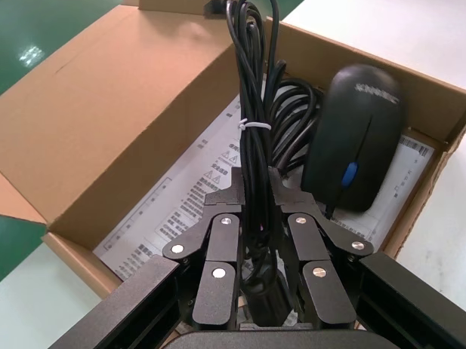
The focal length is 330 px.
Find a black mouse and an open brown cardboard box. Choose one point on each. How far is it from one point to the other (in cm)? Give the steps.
Black mouse: pixel (357, 134), depth: about 21.4 cm
Open brown cardboard box: pixel (78, 145), depth: about 25.9 cm
Difference in the image plane: about 20.3 cm
Depth difference = 25.9 - 21.4 = 4.5 cm
Total distance = sqrt(difference in the image plane^2 + depth difference^2) = sqrt(20.3^2 + 4.5^2) = 20.8 cm
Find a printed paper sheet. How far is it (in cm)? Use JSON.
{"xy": [168, 206], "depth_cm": 26.8}
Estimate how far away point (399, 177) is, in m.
0.256
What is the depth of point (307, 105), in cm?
27.3
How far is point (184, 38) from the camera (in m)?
0.308
